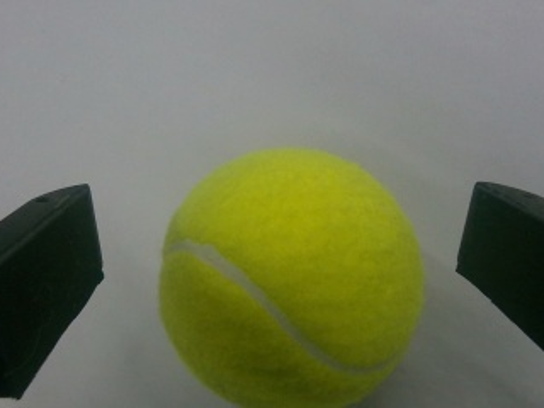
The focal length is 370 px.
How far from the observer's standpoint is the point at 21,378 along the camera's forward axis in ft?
0.20

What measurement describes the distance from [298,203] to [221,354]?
1.35 inches

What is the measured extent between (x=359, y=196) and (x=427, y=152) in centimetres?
7.1

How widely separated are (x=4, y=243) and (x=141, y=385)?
0.284 ft

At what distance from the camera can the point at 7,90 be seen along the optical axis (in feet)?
0.61

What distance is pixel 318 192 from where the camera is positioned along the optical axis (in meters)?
0.08

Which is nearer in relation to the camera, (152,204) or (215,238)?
(215,238)

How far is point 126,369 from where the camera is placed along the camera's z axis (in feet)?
0.42

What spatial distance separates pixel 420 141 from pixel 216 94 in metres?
0.09

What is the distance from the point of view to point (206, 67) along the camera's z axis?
0.551 feet

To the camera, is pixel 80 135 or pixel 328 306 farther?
pixel 80 135

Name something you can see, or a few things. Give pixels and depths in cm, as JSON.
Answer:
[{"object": "ball", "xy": [293, 276], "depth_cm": 7.0}]

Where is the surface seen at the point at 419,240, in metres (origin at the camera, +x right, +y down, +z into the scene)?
(0.049, 0.012, 0.127)

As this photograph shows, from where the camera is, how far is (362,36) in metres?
0.16

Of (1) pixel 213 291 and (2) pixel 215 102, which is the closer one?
(1) pixel 213 291

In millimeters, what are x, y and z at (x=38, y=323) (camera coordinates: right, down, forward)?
(-42, 22, 64)

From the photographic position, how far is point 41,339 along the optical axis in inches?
2.56

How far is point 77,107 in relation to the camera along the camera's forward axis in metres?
0.17
